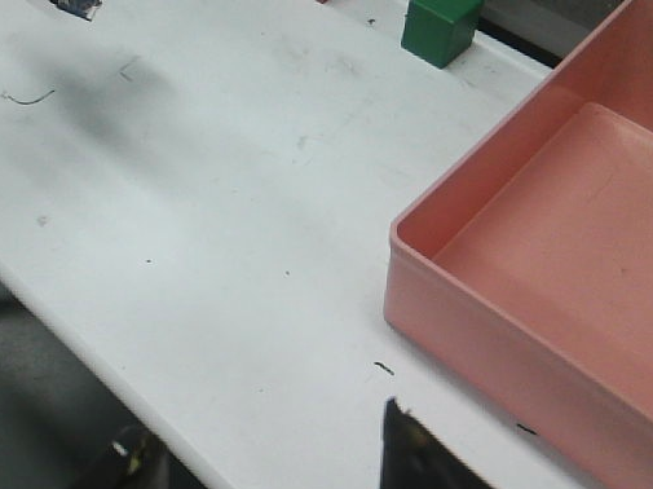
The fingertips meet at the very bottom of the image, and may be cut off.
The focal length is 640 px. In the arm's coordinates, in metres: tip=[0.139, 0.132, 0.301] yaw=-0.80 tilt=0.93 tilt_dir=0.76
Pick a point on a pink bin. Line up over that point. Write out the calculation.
Pink bin: pixel (533, 272)
Where the gripper would land: below the image
Error right in the image ~ 0.198 m
Error up in the image ~ 0.230 m
Image right, in the arm's axes = (cos(yaw), sin(yaw)) = (cos(-0.80), sin(-0.80)) = (0.697, -0.717)
Image up, in the arm's axes = (-sin(yaw), cos(yaw)) = (0.717, 0.697)
Move = error right * image right + error up * image up = 0.198 * (0.697, -0.717) + 0.230 * (0.717, 0.697) = (0.303, 0.018) m
Target = tip + move = (0.139, 0.132) + (0.303, 0.018) = (0.442, 0.150) m
Length of the move = sqrt(0.303**2 + 0.018**2) = 0.304 m
Lined up before the move (within 0.02 m)? 0.304 >= 0.02, so no
